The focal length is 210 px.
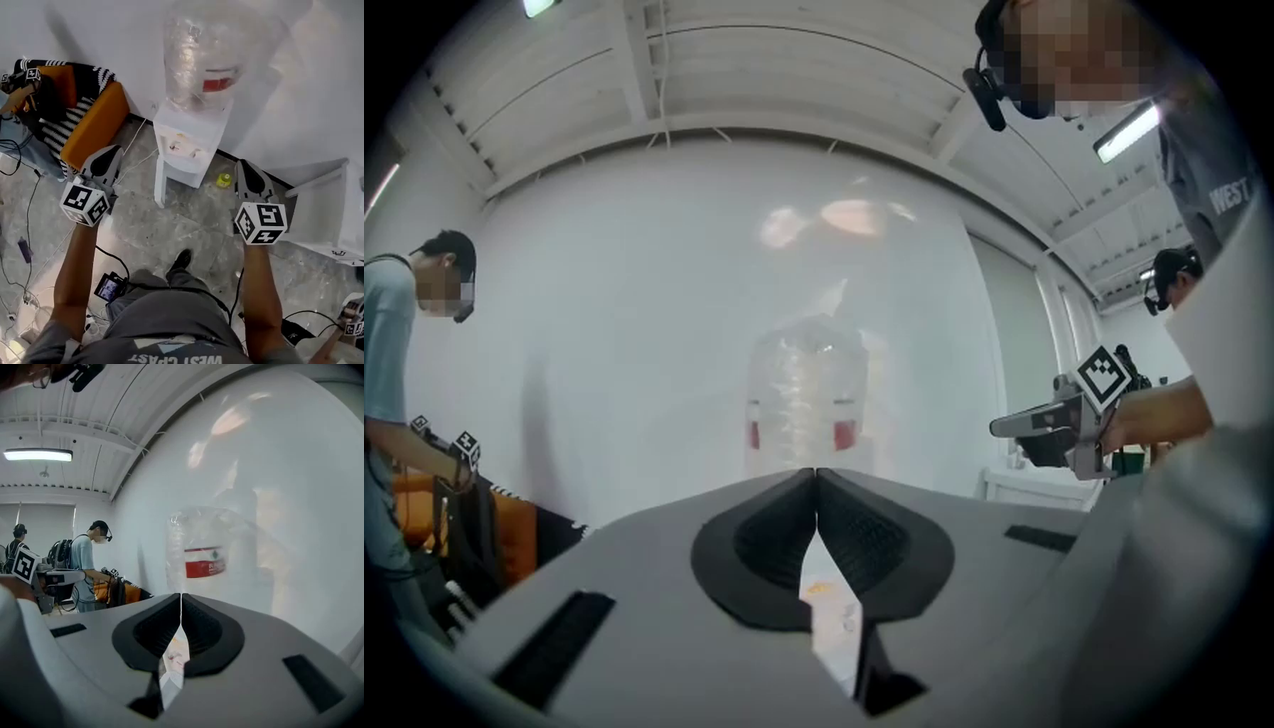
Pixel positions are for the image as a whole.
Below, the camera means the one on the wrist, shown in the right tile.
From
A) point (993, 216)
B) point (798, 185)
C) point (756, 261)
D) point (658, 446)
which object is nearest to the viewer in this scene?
point (658, 446)

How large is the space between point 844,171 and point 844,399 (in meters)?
1.300

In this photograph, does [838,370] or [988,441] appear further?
[988,441]

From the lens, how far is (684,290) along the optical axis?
68.1cm

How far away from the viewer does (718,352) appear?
2.211 ft

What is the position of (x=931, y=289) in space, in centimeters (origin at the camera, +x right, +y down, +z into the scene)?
(55.0, -35.3, 91.7)

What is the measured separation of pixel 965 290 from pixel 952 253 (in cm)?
23.7

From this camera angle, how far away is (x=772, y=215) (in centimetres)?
81.7

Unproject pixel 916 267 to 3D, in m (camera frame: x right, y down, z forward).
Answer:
(0.480, -0.458, 0.923)

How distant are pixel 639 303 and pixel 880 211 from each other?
118.3 cm

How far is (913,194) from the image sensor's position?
1.065 metres

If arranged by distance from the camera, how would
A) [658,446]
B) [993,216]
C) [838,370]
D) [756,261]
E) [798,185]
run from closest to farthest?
[838,370], [658,446], [756,261], [798,185], [993,216]

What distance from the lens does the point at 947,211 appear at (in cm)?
111.0

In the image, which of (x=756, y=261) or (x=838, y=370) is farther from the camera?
(x=756, y=261)

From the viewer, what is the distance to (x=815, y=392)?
1.361ft

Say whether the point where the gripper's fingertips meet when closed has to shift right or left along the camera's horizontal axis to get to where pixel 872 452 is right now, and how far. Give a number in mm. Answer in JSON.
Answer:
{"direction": "right", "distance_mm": 191}

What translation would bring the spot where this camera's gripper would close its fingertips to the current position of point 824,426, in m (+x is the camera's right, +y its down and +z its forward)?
(0.007, 0.068, 0.288)

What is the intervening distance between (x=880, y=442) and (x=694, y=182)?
1423 mm

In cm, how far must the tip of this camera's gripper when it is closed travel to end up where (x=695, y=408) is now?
65.4

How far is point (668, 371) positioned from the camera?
0.625 metres

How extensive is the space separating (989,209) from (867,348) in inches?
74.64

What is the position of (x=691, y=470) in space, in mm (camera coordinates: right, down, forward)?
(-397, 341, 587)

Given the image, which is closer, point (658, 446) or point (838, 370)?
point (838, 370)

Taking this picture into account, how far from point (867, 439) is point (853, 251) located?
77.6 centimetres

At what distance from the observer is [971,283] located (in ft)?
3.282

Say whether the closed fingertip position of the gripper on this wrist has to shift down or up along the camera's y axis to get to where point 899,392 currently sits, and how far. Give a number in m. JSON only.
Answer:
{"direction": "down", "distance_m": 0.055}

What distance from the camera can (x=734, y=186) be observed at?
2.648ft
